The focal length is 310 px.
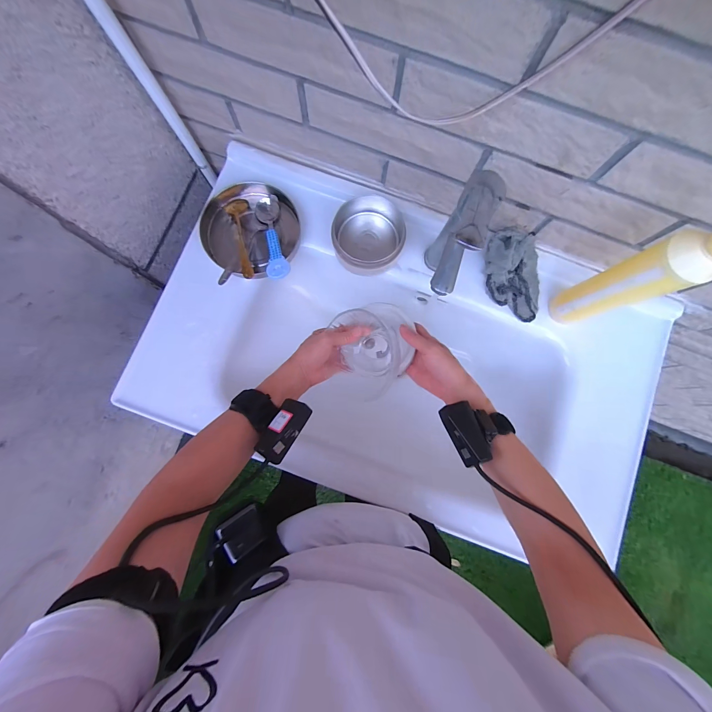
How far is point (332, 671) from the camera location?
0.532ft

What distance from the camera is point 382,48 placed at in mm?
325

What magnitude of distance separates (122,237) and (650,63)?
721 mm

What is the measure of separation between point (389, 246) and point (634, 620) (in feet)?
1.66

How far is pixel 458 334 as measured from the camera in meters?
0.56

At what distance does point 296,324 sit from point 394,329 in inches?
8.56

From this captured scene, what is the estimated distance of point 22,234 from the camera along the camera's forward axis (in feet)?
1.30

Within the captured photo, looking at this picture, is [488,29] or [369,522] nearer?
[488,29]

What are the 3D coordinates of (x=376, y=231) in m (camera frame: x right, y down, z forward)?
(0.035, -0.207, 0.519)

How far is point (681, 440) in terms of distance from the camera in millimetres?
1395

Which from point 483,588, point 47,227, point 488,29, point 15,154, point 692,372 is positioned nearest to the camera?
point 488,29

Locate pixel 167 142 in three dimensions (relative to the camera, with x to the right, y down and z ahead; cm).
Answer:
(-34.3, -38.9, 56.8)

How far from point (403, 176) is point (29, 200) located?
1.655 ft

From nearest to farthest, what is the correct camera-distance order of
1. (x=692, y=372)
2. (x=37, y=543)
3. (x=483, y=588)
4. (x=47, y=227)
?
(x=47, y=227) < (x=37, y=543) < (x=692, y=372) < (x=483, y=588)

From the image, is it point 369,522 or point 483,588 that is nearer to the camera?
point 369,522

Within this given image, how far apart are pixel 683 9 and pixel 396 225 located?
0.34 metres

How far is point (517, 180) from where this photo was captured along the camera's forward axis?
1.355 feet

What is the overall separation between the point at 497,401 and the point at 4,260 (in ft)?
2.42

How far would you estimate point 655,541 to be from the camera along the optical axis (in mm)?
1269

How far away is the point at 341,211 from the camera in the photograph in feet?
1.58

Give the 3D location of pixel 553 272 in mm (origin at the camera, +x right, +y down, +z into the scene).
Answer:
(353, -148, 555)

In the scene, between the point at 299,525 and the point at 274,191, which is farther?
the point at 274,191

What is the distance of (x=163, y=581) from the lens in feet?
0.71
